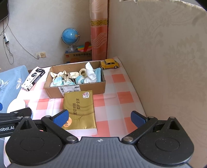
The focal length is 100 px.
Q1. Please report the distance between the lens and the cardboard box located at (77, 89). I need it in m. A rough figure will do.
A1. 0.33m.

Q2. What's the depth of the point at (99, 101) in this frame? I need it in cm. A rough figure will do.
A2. 35cm.

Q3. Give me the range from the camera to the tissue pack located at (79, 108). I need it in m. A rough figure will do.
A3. 0.26m.

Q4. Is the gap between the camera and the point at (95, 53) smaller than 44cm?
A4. No.

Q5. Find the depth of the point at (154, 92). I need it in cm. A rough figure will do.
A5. 26cm.

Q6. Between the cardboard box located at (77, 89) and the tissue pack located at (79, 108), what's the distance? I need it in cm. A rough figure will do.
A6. 9cm.

